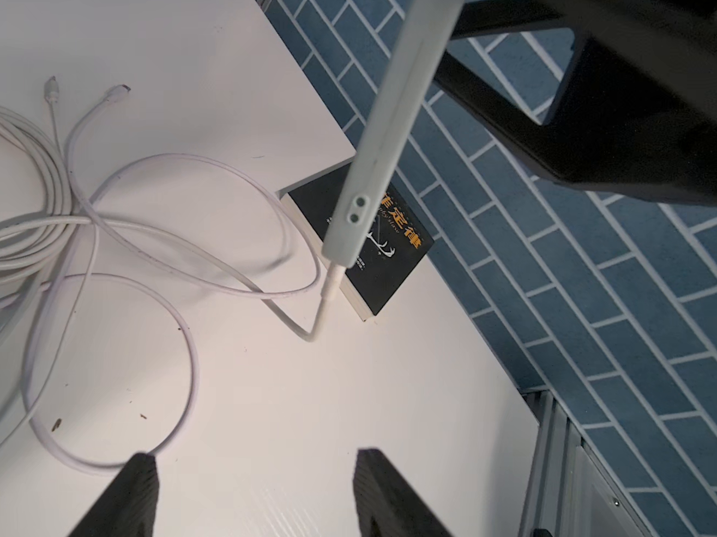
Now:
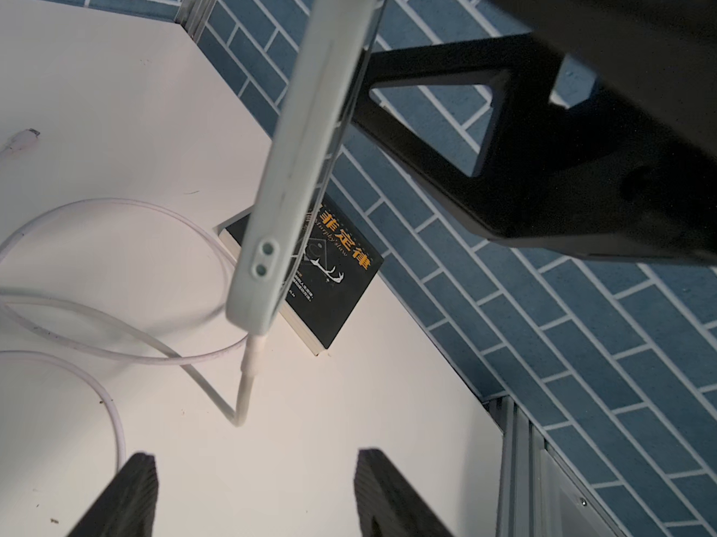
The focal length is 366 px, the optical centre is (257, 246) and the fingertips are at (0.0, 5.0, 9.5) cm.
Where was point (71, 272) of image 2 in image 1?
[160, 212]
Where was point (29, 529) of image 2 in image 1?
[124, 420]
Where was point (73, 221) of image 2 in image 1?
[160, 170]
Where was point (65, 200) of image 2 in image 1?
[152, 151]
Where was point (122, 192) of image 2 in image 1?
[198, 150]
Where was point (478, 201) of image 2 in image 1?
[546, 148]
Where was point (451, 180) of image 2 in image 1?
[522, 129]
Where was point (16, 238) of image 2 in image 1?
[114, 179]
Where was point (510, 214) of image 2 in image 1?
[575, 161]
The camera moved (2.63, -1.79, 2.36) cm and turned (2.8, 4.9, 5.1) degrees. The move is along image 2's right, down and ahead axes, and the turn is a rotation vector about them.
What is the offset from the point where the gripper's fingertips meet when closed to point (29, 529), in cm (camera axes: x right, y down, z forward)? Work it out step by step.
Same point in image 1: (124, 420)
Lens distortion: small
With the camera's turn undone = (124, 420) rotated by (-2.8, -4.9, -5.1) degrees = (101, 462)
Shift in x = 101 - 29 = 72 px
Pixels from centre = 101 - 257 = -156 px
Depth = (focal length * move right - pixels from centre * move ahead) / shift = (366 * 2.63 - (-156) * 2.36) / 72 = (962.58 - (-368.16)) / 72 = 1330.74 / 72 = 18.5 cm
Right of the camera ~ -11.5 cm
Down from the camera ~ 13.4 cm
Offset = (right, down, depth) - fingertips = (-11.5, 13.4, 18.5) - (0.0, 5.0, 9.5) = (-11.5, 8.4, 9.0) cm
If I closed now, would that point be between the fingertips? no
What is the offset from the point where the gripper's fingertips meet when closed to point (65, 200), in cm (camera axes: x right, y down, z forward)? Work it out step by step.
Same point in image 1: (152, 151)
Lens distortion: small
With the camera's turn undone = (152, 151) rotated by (-2.8, -4.9, -5.1) degrees = (111, 179)
Shift in x = 111 - 65 = 46 px
Pixels from centre = 111 - 257 = -146 px
Depth = (focal length * move right - pixels from centre * move ahead) / shift = (366 * 2.63 - (-146) * 2.36) / 46 = (962.58 - (-344.56)) / 46 = 1307.14 / 46 = 28.4 cm
Right of the camera ~ -14.8 cm
Down from the camera ~ -3.4 cm
Offset = (right, down, depth) - fingertips = (-14.8, -3.4, 28.4) - (0.0, 5.0, 9.5) = (-14.8, -8.4, 18.9) cm
If I closed now, would that point be between the fingertips? no
